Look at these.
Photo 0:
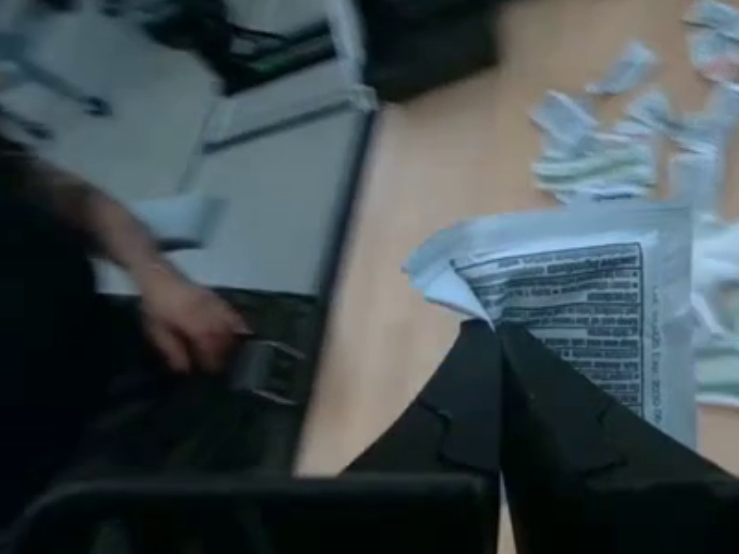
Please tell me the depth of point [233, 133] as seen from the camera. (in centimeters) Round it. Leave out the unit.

210

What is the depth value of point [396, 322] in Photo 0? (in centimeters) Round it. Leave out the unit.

51

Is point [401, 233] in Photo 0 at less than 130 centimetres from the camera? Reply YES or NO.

YES

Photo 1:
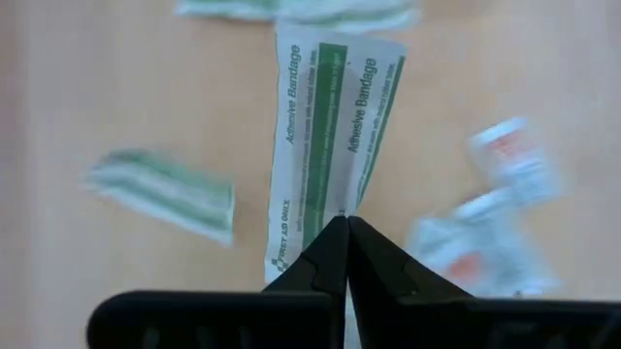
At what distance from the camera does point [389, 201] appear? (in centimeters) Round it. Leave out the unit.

18

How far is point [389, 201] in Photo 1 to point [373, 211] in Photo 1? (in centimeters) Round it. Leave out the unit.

1

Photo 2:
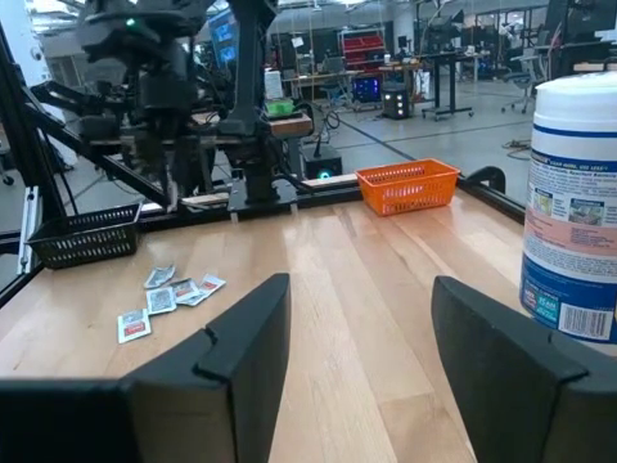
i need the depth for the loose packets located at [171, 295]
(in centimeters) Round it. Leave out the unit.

51

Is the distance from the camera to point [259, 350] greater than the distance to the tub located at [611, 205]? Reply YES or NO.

NO

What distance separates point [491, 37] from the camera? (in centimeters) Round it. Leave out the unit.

436

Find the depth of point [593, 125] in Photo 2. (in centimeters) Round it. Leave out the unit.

27

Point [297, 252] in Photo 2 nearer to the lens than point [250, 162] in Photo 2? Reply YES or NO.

YES

